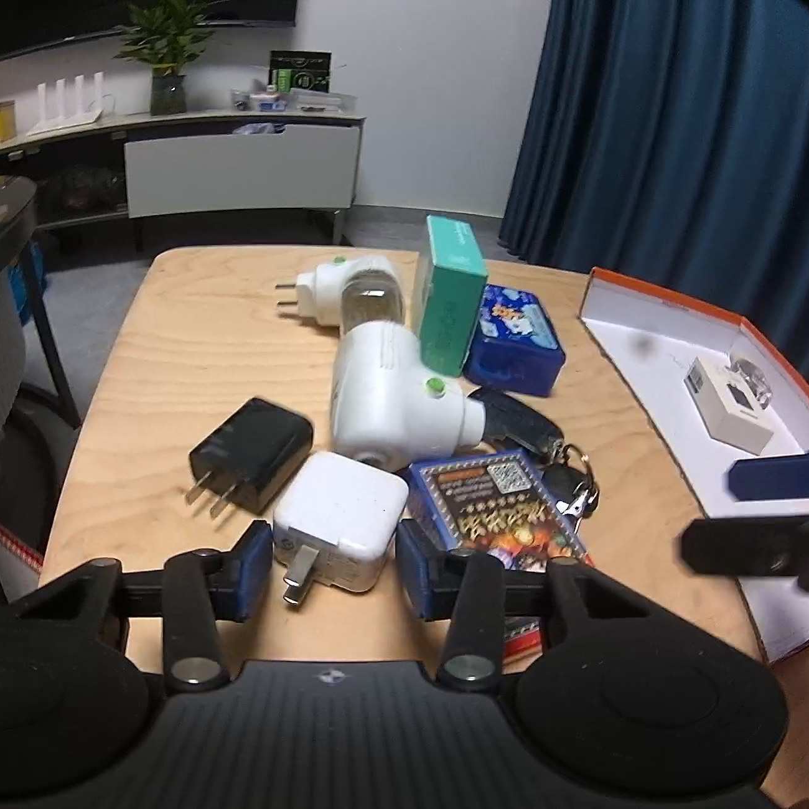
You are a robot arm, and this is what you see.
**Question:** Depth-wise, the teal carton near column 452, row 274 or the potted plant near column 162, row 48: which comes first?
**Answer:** the teal carton

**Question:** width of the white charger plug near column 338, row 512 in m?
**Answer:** roughly 0.039 m

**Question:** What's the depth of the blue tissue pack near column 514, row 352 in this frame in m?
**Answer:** roughly 0.254 m

